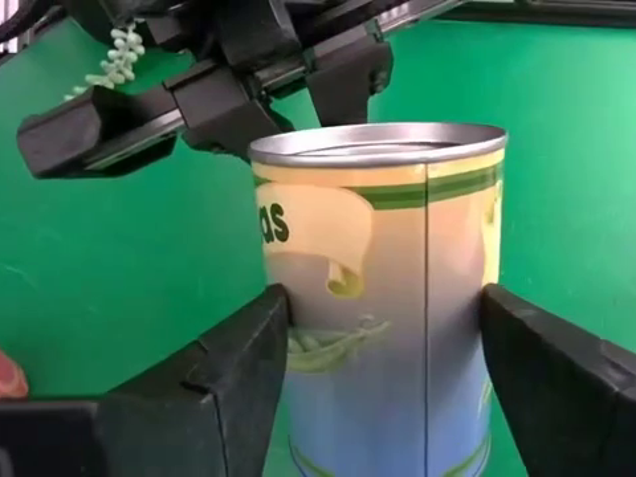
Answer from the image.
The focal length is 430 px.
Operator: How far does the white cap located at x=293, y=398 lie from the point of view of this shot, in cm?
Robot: I can't find the white cap in this picture.
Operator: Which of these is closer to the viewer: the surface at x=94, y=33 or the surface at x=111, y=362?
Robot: The surface at x=111, y=362 sits closer.
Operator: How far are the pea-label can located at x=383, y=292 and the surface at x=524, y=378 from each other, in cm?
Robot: Close to 3.2 cm.
